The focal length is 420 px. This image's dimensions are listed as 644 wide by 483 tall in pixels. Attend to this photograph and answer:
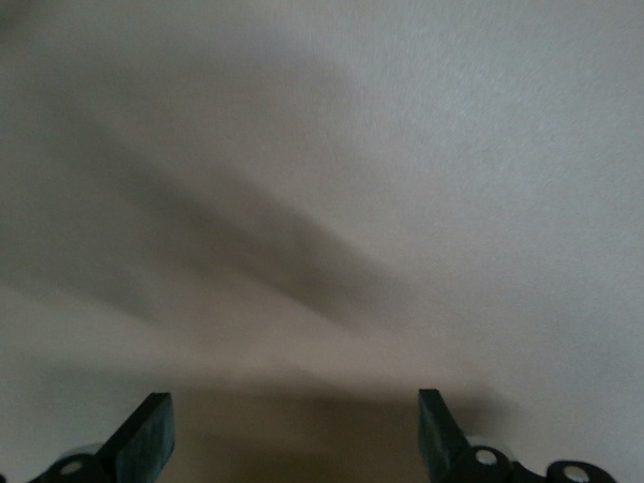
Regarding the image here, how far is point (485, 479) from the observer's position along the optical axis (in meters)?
0.10

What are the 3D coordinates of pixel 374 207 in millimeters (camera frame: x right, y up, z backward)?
(24, 16, -194)

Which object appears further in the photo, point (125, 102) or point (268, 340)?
point (268, 340)

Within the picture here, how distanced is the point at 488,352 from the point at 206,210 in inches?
6.61

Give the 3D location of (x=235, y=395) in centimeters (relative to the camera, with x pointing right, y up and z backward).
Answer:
(-4.9, -8.8, -23.5)

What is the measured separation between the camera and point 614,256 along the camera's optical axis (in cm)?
20.7

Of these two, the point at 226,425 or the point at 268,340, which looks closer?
the point at 268,340

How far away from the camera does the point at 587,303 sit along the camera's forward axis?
0.713 ft

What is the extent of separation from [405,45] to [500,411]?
21.0 cm

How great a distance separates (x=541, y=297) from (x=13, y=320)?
274 mm

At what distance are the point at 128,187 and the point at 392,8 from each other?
5.37 inches

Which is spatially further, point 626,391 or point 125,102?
point 626,391

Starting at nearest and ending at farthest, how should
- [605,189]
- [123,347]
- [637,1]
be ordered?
1. [637,1]
2. [605,189]
3. [123,347]

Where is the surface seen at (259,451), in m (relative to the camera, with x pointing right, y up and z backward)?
(-0.038, -0.129, -0.253)

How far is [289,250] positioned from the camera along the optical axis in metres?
0.20

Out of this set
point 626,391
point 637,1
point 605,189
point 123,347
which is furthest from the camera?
point 626,391

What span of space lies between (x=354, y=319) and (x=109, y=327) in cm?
12.8

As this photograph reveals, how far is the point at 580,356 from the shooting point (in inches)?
9.07

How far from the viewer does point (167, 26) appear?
16.3 cm

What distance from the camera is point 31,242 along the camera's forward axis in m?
0.20

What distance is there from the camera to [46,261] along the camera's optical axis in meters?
0.20

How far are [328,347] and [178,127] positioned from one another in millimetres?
133

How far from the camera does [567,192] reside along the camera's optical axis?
0.19m
